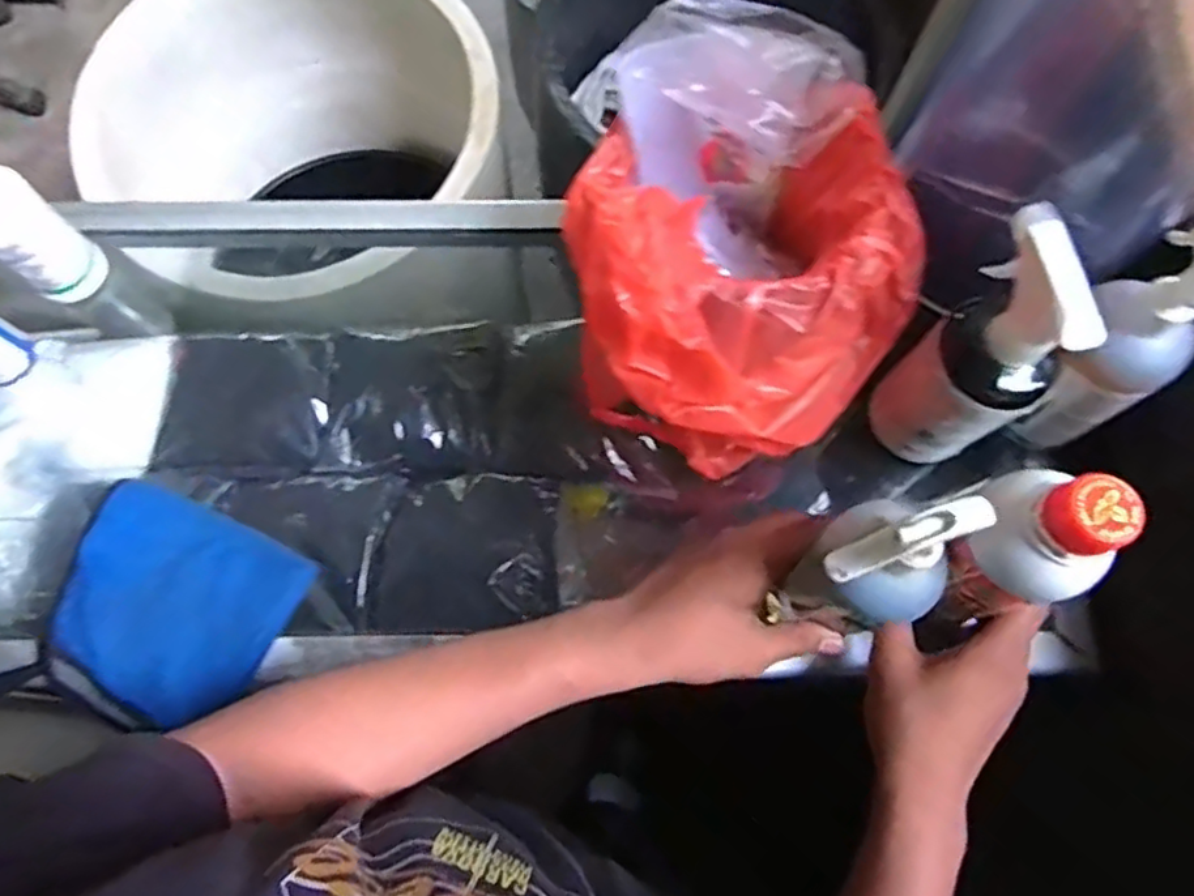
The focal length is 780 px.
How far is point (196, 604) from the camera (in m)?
0.505
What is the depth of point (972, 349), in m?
0.445
